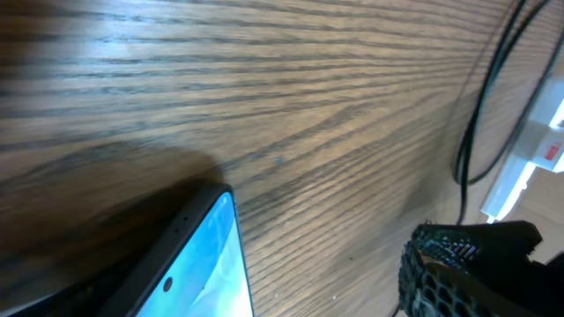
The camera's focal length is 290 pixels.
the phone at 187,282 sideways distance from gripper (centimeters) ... 2.6 to the left
